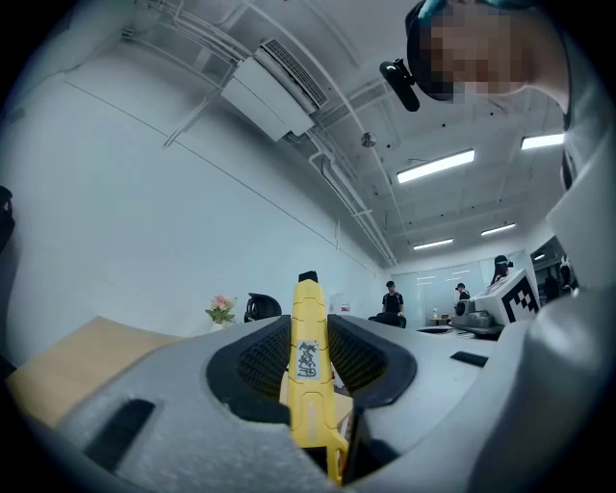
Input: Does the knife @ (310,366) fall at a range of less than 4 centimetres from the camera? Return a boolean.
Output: false
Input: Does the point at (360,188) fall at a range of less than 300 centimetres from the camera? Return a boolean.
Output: true
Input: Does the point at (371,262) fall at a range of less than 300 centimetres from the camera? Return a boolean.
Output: false
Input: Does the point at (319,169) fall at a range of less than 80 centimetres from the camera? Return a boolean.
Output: false
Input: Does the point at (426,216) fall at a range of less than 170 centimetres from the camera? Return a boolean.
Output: false
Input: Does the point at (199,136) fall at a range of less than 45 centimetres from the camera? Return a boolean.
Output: false
